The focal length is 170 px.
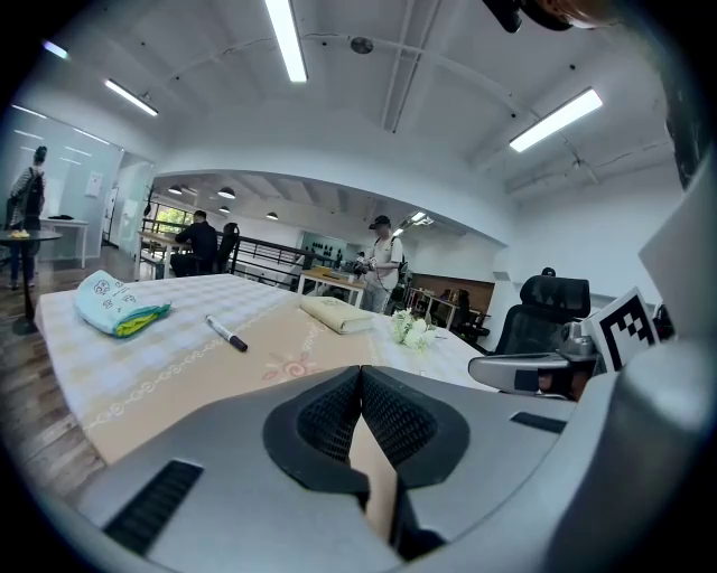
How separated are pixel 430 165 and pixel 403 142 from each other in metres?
0.614

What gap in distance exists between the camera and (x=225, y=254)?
6.240 feet

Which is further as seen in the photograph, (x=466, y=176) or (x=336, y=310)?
(x=466, y=176)

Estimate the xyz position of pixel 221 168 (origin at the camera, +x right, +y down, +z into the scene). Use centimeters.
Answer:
(-255.6, -220.8, 228.9)

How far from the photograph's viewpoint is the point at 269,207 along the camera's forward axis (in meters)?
4.692

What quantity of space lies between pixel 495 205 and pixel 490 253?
112.3 cm

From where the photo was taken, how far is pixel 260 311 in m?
0.461

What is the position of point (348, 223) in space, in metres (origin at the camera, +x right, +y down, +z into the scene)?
(-0.252, -1.881, 4.930)

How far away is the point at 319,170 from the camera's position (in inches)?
95.25

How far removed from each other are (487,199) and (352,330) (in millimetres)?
3683

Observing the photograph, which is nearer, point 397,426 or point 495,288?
point 397,426

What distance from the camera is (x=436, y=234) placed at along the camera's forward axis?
5.190 m

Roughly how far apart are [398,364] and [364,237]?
16.171 ft

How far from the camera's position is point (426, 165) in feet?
8.040

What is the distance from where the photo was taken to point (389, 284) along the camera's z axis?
89.12 inches

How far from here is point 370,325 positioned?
0.575m

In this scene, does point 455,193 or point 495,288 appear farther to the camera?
point 495,288
